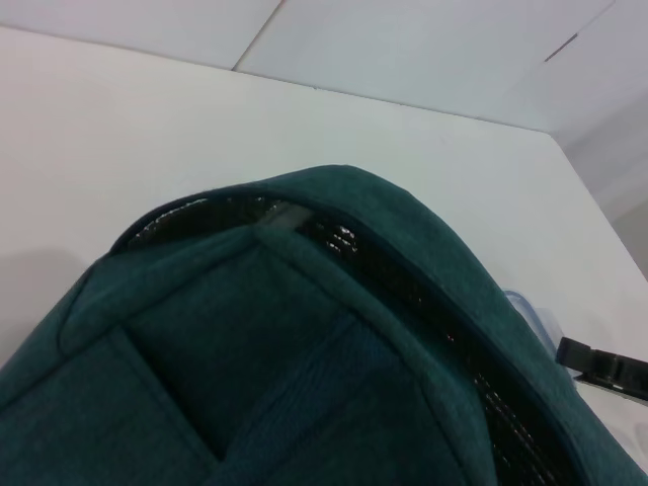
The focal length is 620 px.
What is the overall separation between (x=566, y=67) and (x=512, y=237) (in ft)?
0.745

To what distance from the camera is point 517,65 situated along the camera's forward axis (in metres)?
0.691

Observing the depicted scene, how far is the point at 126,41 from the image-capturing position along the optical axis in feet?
1.444

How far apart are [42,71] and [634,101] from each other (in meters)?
0.850

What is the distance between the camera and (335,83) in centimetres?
59.0

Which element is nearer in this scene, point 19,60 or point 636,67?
point 19,60

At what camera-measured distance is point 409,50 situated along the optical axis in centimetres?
58.4

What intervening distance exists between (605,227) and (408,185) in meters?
0.432

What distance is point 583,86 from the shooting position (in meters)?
0.811

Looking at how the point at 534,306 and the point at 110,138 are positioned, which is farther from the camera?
the point at 534,306

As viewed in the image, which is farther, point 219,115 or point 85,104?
point 219,115

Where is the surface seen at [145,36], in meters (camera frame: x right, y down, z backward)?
(-0.123, -0.149, -0.444)

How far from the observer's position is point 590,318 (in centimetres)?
69.7

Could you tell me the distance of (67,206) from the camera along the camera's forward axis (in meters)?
0.349

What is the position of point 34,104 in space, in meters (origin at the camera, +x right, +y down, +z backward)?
(-0.169, -0.085, -0.374)

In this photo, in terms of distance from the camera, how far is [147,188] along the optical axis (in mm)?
393

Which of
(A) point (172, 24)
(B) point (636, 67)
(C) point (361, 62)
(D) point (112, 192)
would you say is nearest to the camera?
(D) point (112, 192)

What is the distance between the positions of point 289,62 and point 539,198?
406 millimetres

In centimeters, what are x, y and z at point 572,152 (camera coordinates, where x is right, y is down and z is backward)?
(42.6, -15.6, -103.7)

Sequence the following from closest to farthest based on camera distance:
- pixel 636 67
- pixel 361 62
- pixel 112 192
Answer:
pixel 112 192 → pixel 361 62 → pixel 636 67

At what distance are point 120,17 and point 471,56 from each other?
36.4 cm

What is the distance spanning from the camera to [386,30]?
0.543m

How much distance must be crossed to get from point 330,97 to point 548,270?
0.314 meters
